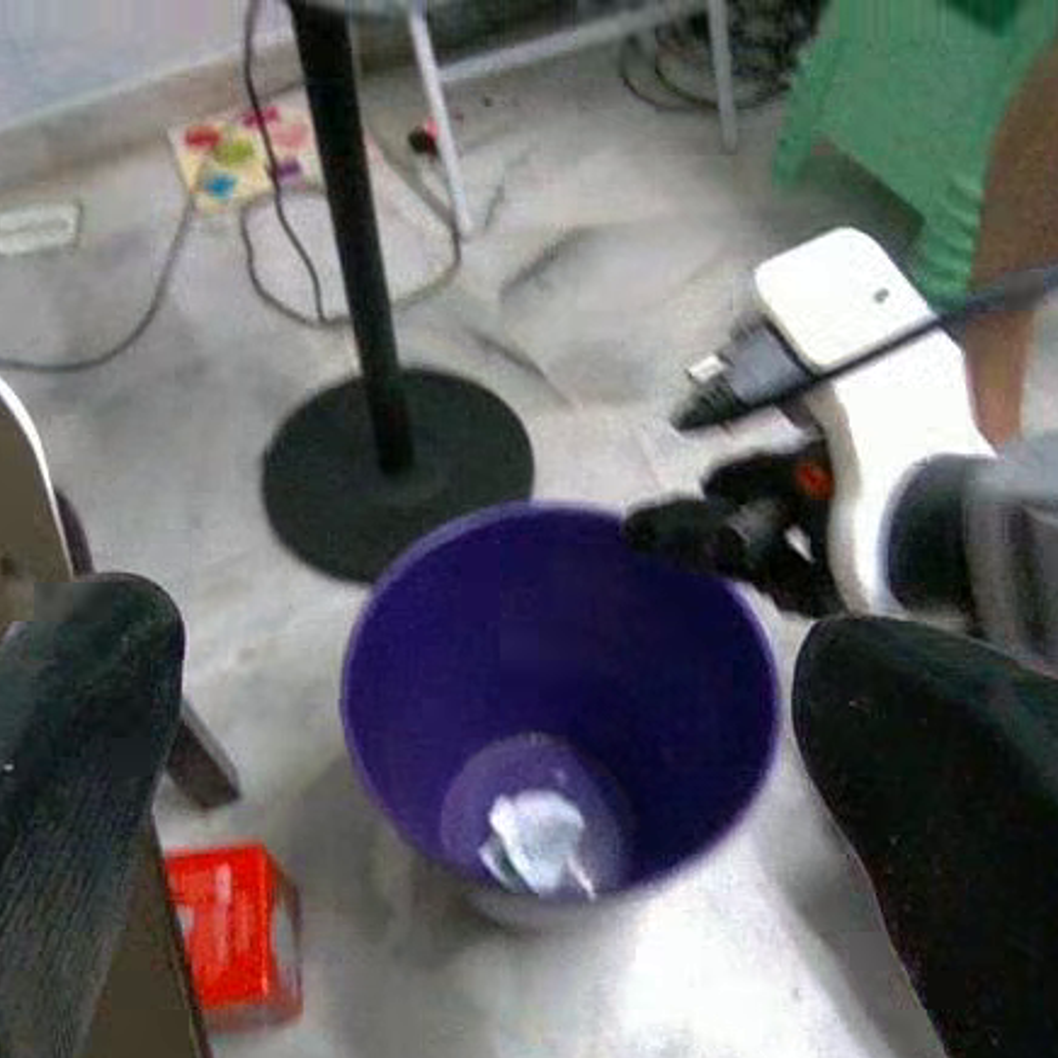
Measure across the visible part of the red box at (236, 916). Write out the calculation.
Physical span ≈ 14.0 cm
Opposite edges: (226, 844), (252, 1027)
Span in the image = sqrt((252 - 226)^2 + (1027 - 844)^2) = 185 px
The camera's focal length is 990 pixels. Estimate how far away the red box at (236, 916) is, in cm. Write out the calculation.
Depth = focal length * physical span / span in the image = 990 * 14.0 / 185 = 74.9 cm
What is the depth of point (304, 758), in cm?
89.1
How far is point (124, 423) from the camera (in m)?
1.090
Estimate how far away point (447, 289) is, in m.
1.187
